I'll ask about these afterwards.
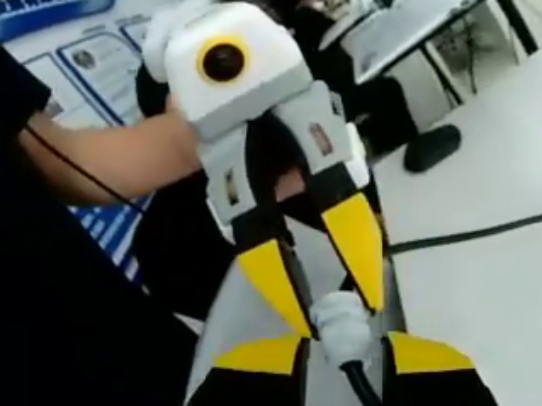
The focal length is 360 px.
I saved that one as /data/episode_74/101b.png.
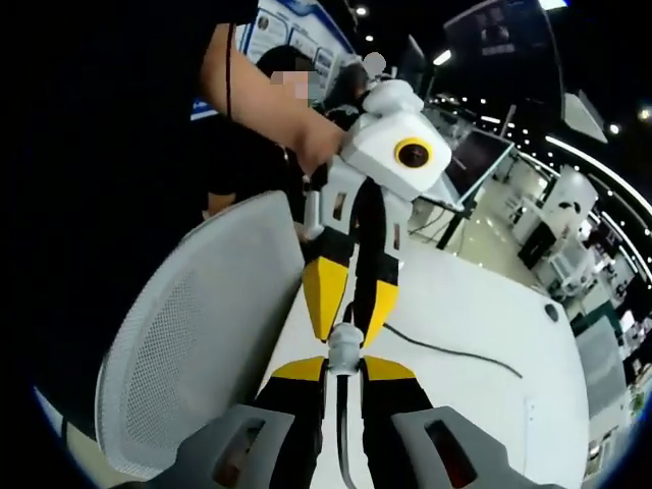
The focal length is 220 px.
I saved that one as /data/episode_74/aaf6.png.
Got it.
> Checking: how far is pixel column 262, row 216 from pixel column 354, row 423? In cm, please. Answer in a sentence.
They're about 33.7 centimeters apart.
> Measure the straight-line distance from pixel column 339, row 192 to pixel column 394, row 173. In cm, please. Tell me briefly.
~4.4 centimeters
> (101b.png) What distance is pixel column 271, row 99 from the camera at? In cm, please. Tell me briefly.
19.0 centimeters.
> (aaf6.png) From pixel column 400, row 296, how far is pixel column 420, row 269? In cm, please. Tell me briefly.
Estimated: 12.2 centimeters.
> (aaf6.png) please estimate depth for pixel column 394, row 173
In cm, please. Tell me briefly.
Estimated at 14.9 centimeters.
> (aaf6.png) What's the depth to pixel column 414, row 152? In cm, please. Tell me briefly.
12.7 centimeters, roughly.
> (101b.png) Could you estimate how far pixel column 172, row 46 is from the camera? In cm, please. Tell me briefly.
16.3 centimeters or so.
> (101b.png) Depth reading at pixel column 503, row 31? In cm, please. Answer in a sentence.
The depth is 161.8 centimeters.
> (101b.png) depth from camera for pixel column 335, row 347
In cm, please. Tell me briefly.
Estimated at 11.2 centimeters.
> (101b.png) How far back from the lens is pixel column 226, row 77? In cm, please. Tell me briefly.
Depth: 17.3 centimeters.
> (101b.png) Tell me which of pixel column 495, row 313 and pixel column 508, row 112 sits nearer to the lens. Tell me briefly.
Closer: pixel column 495, row 313
